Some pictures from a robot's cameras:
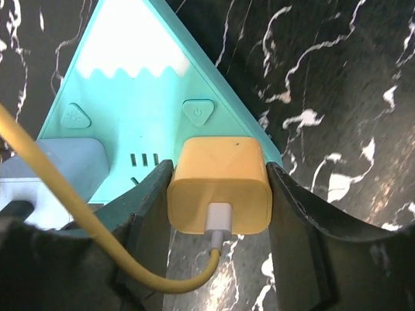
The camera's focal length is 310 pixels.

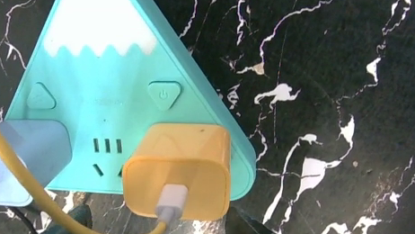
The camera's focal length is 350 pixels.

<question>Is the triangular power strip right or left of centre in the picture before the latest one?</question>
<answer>left</answer>
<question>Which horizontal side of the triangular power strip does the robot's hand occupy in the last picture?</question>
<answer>right</answer>
